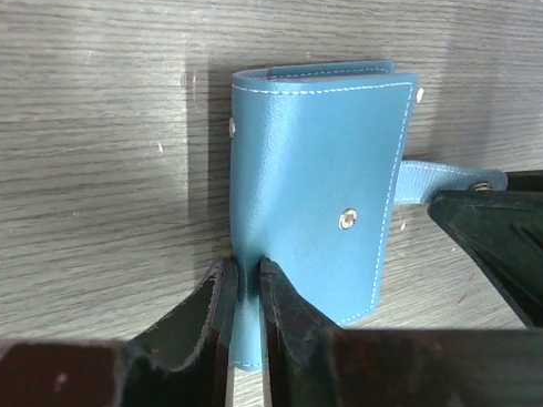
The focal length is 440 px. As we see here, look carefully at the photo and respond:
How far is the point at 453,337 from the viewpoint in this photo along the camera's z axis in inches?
1.38

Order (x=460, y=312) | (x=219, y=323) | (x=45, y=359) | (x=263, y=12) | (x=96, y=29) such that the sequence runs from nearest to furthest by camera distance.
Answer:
1. (x=45, y=359)
2. (x=219, y=323)
3. (x=96, y=29)
4. (x=263, y=12)
5. (x=460, y=312)

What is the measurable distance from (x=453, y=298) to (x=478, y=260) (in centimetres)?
7.9

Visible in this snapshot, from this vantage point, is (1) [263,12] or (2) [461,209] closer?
(1) [263,12]

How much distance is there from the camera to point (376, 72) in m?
0.161

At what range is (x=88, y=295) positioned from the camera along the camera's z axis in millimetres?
140

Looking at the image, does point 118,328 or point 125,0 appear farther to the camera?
point 118,328

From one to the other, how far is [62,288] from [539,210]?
0.170m

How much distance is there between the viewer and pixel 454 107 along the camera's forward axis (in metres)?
0.202

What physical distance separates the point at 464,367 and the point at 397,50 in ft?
0.531

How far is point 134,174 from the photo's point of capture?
5.32 inches

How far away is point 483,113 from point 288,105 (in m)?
0.135

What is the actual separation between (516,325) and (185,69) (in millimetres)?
306

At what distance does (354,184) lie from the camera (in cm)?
15.6

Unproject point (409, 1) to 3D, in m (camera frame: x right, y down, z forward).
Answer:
(0.052, -0.077, 0.169)

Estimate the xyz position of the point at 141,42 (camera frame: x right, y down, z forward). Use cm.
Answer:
(-3.7, -4.6, 12.4)

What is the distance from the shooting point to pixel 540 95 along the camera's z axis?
0.234m

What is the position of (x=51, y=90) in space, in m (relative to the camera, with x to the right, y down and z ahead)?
(-0.059, -0.030, 0.116)

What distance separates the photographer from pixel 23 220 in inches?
4.81

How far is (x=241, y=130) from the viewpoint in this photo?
0.127m

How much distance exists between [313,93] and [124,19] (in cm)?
5.6

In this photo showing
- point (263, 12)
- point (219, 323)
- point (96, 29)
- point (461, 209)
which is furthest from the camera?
point (461, 209)

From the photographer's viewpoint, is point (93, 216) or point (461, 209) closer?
point (93, 216)
